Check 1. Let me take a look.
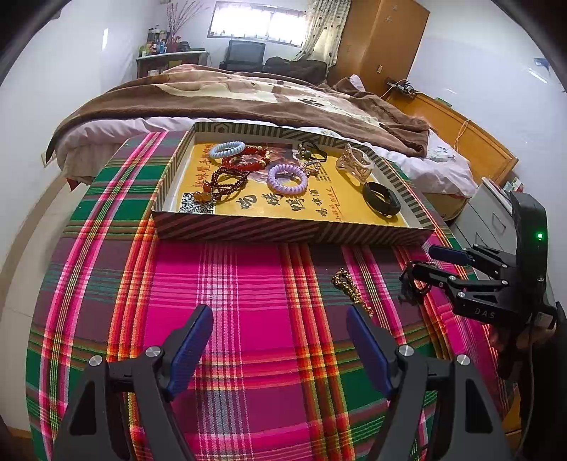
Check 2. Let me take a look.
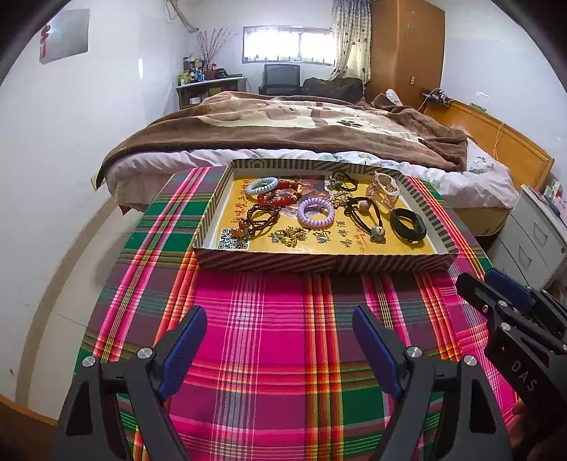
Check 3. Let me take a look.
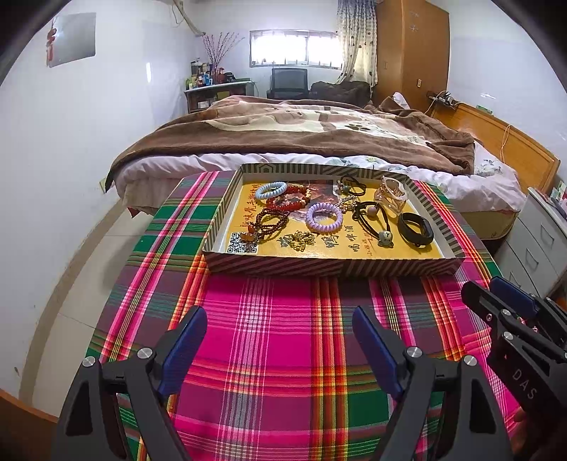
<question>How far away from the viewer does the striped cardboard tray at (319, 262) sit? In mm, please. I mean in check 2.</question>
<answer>218 millimetres</answer>
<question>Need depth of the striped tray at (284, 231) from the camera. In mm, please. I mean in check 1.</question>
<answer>193 millimetres</answer>
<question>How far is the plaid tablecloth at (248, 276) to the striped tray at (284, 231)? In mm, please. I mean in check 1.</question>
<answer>51 millimetres</answer>
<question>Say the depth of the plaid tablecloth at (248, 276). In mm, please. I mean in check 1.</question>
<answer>177 millimetres</answer>
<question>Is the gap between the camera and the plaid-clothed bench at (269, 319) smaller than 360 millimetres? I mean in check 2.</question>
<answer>Yes</answer>
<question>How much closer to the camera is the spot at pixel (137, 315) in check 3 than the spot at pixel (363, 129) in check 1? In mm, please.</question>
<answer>617 millimetres</answer>
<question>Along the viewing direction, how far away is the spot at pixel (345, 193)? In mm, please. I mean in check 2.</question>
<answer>346 millimetres</answer>
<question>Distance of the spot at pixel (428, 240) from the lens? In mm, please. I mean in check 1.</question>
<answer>278 millimetres</answer>
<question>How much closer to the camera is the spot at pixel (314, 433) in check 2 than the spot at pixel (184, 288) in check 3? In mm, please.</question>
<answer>102 millimetres</answer>
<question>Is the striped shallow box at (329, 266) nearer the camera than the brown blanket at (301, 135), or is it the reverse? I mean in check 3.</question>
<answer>The striped shallow box</answer>
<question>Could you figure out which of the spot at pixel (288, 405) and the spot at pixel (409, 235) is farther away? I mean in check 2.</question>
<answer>The spot at pixel (409, 235)</answer>
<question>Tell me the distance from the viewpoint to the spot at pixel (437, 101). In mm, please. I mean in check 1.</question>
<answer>1121 millimetres</answer>
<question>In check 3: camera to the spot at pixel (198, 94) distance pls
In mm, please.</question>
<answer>1939 millimetres</answer>
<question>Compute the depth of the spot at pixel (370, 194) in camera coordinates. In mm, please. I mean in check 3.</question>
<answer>359 millimetres</answer>
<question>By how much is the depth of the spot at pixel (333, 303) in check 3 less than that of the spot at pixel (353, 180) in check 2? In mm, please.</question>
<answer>166 millimetres</answer>
